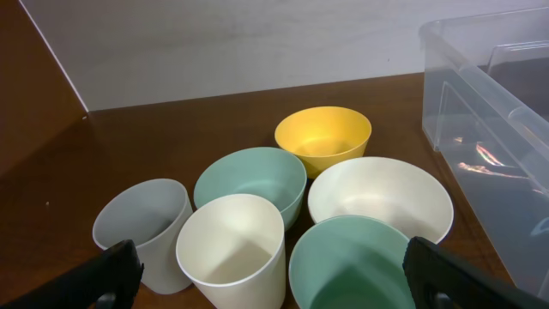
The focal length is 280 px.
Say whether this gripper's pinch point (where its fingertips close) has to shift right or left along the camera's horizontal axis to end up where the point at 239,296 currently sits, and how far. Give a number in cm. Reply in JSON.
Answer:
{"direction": "left", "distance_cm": 2.1}

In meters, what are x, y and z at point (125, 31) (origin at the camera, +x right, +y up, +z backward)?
(-0.305, 0.252, -0.561)

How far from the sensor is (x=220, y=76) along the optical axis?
1.963 feet

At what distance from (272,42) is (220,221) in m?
0.43

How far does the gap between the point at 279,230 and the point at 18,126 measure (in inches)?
23.36

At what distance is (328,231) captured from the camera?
18.9cm

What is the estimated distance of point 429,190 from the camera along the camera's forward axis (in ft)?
0.84

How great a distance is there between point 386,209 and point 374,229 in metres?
0.11

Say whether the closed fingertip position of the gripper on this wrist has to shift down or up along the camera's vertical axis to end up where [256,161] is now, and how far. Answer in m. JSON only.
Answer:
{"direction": "up", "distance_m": 0.026}

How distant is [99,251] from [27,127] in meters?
0.40

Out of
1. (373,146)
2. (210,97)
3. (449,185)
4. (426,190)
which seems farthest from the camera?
(210,97)

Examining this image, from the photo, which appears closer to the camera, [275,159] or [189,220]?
[189,220]

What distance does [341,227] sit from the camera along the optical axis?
0.627ft

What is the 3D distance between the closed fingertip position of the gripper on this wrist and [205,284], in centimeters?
8.9

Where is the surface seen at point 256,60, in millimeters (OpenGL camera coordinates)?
(-40, 195, -572)

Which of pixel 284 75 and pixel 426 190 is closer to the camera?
pixel 426 190

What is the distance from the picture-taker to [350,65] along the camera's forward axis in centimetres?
56.2

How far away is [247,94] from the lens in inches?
23.69

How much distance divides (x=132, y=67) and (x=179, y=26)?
149 millimetres

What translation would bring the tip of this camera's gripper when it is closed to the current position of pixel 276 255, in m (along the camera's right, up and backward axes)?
(0.002, -0.029, -0.079)

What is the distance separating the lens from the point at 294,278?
0.556ft

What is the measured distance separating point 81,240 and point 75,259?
0.03m

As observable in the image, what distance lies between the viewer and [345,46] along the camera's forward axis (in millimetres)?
541

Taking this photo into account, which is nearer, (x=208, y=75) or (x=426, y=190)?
(x=426, y=190)

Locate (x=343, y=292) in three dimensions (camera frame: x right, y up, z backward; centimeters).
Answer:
(5.3, -10.8, -21.8)

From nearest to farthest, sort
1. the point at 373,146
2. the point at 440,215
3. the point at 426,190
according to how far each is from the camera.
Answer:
1. the point at 440,215
2. the point at 426,190
3. the point at 373,146

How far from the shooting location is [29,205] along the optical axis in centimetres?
40.1
